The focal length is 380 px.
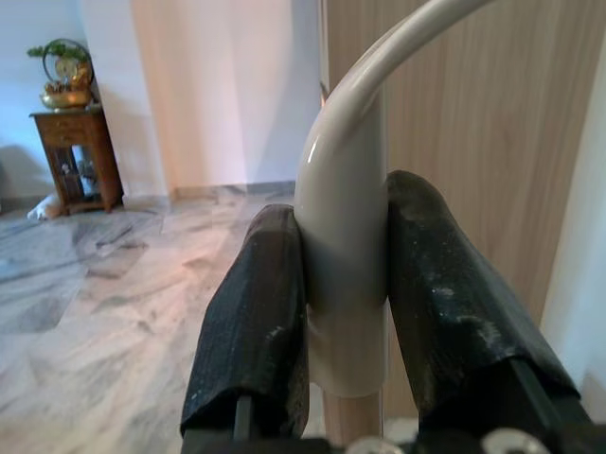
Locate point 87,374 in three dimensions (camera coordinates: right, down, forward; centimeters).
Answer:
(-64.0, 45.6, 112.2)

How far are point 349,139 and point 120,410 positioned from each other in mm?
1158

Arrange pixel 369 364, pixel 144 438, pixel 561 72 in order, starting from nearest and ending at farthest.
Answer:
pixel 369 364 < pixel 561 72 < pixel 144 438

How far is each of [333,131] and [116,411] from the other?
115.6 centimetres

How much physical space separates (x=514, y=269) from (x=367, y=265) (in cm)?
81.5

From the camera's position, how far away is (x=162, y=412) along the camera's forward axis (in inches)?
38.31

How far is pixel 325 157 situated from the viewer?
2.85 inches

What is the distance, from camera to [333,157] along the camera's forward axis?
0.235ft

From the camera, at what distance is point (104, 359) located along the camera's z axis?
1.172 metres

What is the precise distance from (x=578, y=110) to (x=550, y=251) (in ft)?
0.894

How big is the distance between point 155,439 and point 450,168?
35.28 inches

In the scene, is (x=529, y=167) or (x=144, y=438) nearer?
(x=529, y=167)

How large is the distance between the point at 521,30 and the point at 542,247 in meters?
0.408

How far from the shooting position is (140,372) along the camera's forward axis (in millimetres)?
1115

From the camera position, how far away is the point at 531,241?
2.483ft

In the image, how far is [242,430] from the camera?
8.2cm

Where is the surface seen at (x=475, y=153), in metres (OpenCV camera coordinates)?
(0.312, -0.121, 0.691)

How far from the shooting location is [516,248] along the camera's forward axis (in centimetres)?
76.1

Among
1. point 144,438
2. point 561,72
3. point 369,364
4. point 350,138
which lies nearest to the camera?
point 350,138

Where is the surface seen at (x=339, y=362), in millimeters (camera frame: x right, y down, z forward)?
(8, 34, 91)

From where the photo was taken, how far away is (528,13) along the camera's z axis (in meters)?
0.604

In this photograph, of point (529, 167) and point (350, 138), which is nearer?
point (350, 138)

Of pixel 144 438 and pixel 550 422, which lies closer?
pixel 550 422
